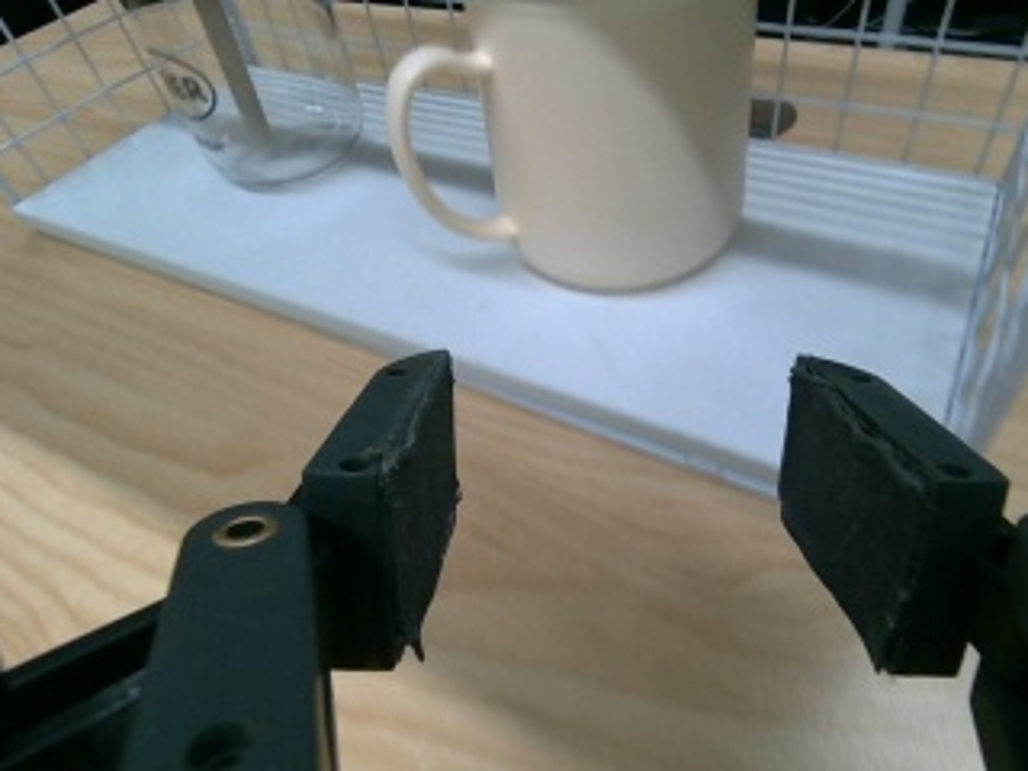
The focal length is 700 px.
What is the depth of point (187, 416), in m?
0.240
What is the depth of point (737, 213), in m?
0.231
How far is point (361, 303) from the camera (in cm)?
24.3
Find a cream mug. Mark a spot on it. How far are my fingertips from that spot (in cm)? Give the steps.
Where the fingertips would meet: pixel (619, 426), depth ≈ 11.2 cm
Cream mug: pixel (615, 75), depth ≈ 18.0 cm
Ahead = object depth - fingertip depth = 18.0 - 11.2 = 6.8 cm
Right of the fingertips ≈ 0.4 cm
Down from the fingertips ≈ -8.7 cm
Total distance = √(ahead² + right² + down²) = √(6.8² + 0.4² + (-8.7)²) = 11.0 cm
